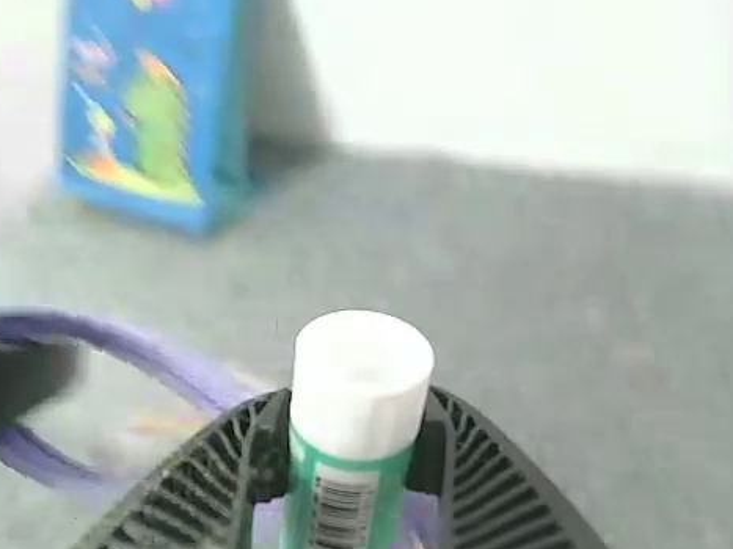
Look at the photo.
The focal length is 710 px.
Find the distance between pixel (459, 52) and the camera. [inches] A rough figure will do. Around 21 in.
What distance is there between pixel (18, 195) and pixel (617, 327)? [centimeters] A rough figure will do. Around 101 cm.
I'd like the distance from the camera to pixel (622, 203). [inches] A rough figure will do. Around 19 in.
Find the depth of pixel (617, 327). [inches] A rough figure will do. Around 16 in.
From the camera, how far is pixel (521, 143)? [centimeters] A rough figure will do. Around 55 cm.
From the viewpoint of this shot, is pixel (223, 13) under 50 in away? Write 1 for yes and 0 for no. 1
